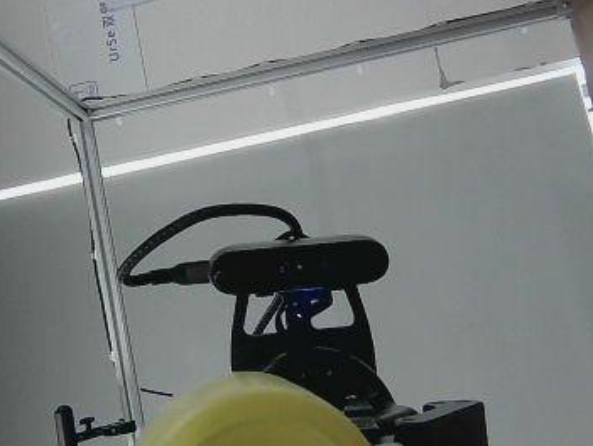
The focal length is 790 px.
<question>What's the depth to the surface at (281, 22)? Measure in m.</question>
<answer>Depth: 2.688 m.</answer>
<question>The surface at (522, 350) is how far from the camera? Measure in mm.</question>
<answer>I'd say 2395 mm.</answer>
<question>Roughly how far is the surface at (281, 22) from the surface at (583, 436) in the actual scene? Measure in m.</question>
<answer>Best guess: 1.629 m.</answer>
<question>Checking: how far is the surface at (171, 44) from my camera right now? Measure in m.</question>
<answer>Looks like 2.730 m.</answer>
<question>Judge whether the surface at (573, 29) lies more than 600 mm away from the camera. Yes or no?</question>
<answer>Yes</answer>
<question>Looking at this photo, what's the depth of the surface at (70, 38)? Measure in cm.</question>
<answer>Roughly 278.2 cm from the viewpoint.</answer>
